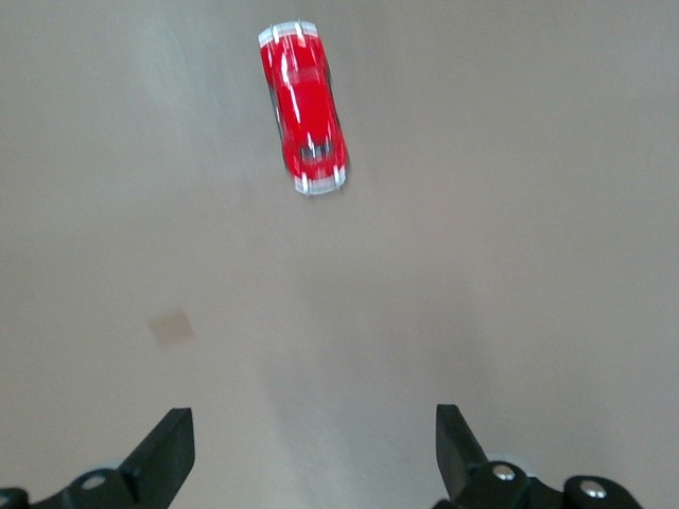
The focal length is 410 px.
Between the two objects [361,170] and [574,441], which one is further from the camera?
[574,441]

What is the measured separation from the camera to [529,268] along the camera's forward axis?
340mm

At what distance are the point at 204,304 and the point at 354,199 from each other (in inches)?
5.59

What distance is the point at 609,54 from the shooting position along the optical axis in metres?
0.333

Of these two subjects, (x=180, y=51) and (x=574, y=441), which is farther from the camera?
(x=574, y=441)

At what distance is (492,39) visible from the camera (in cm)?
32.3

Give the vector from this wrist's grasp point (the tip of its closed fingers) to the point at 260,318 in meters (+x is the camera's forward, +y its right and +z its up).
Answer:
(0.157, -0.054, 0.016)

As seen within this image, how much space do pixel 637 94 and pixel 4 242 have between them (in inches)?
20.04

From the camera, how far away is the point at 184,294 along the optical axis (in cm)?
31.4

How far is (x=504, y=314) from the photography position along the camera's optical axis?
340 millimetres

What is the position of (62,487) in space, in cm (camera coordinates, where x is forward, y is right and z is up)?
(31.6, -21.7, -17.7)

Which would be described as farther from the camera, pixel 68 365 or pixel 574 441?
pixel 574 441

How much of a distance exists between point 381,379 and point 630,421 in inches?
8.98

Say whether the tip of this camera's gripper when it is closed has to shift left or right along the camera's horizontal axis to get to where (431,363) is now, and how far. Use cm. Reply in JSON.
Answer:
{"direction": "right", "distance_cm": 8.3}

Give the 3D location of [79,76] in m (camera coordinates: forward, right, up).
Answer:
(0.296, -0.192, 0.133)

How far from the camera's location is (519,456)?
1.150 feet

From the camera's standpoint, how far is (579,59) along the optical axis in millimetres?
331

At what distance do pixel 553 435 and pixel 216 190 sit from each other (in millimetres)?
347

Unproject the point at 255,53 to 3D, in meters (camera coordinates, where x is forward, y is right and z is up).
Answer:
(0.307, -0.066, 0.154)

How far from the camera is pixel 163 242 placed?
0.310 meters

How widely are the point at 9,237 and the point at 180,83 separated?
170 mm

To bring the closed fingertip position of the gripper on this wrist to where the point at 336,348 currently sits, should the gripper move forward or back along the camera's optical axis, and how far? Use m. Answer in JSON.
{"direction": "forward", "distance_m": 0.164}

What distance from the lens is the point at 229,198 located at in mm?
312

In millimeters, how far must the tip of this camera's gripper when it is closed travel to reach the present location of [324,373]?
167

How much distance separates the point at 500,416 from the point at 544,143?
23.0cm
